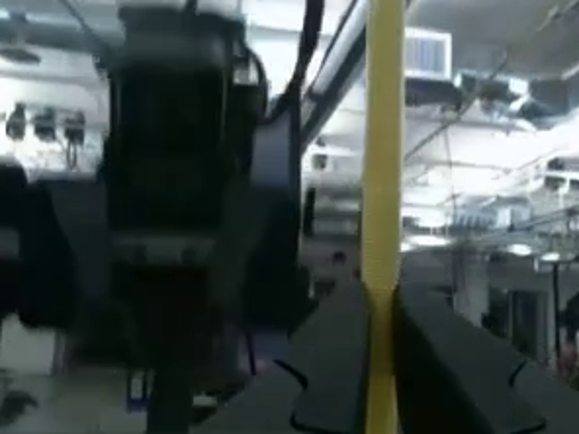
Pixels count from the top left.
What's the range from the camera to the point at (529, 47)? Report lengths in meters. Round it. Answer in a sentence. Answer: The camera is separated from the point at (529, 47) by 3.73m.
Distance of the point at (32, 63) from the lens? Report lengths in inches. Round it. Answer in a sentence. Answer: The range from the camera to the point at (32, 63) is 157in.
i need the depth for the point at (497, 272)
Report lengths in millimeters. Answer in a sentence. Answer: The distance from the camera to the point at (497, 272) is 4884mm.
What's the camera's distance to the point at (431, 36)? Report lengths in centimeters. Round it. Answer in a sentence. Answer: From the viewpoint of this photo, the point at (431, 36) is 354cm away.
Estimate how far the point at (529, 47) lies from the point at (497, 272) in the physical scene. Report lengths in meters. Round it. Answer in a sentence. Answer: The estimated distance from the point at (529, 47) to the point at (497, 272) is 1.86m.
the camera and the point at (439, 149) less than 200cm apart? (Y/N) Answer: N
